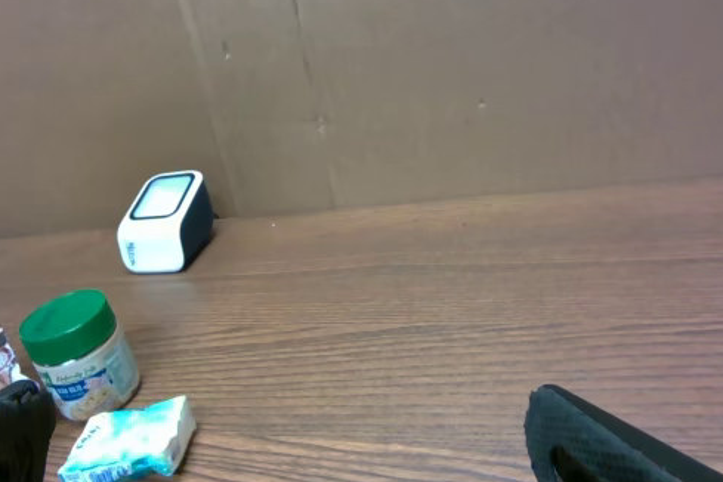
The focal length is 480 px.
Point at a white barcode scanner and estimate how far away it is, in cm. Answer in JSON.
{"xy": [163, 235], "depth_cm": 56.1}
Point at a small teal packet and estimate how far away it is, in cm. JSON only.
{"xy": [130, 445], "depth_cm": 30.3}
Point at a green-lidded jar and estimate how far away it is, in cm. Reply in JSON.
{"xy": [74, 342], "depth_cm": 34.4}
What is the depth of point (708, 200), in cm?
47.9
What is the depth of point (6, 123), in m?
0.752
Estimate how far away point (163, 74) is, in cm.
63.8
